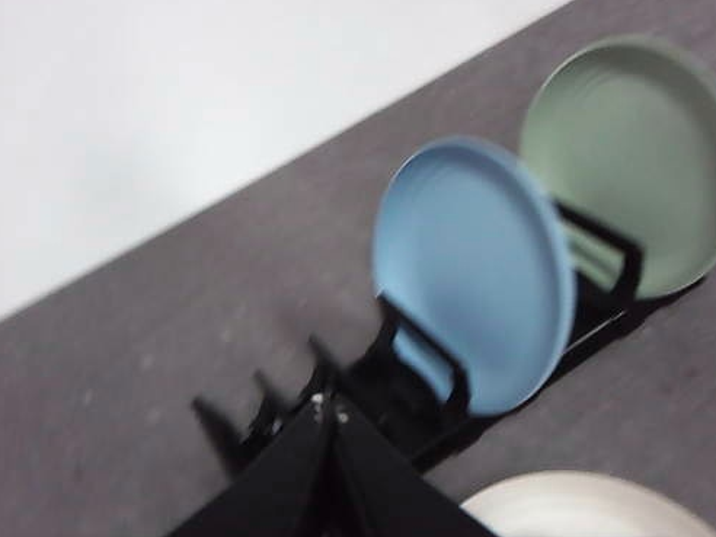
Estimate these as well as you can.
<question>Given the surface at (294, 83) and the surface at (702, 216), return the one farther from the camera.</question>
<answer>the surface at (294, 83)</answer>
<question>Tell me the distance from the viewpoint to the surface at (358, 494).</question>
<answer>9.1cm</answer>
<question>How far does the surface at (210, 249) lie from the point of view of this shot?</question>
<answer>76.1cm</answer>
